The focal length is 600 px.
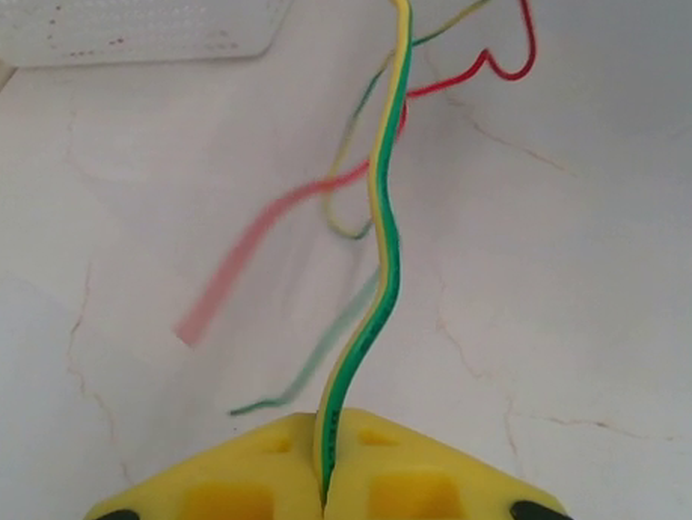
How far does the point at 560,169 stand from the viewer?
0.301 metres

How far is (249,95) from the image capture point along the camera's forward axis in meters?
0.403

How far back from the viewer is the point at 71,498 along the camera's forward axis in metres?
0.285

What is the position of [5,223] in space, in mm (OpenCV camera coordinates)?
(-244, -26, 410)

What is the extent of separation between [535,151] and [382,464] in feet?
0.876

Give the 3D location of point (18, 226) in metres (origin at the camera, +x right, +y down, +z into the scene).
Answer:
(-0.230, -0.023, 0.403)

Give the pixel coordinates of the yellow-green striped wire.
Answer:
(380,193)

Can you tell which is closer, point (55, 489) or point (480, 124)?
point (55, 489)

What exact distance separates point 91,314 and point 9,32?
0.848 feet

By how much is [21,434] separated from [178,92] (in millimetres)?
252

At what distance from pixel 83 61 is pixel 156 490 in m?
0.486

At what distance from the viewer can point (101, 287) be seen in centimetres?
35.1

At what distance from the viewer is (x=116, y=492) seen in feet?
0.920

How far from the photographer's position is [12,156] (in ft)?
1.481

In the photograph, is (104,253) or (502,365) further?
(104,253)

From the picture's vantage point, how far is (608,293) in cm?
26.3

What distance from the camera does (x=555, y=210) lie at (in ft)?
0.953

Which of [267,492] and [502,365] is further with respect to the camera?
[502,365]
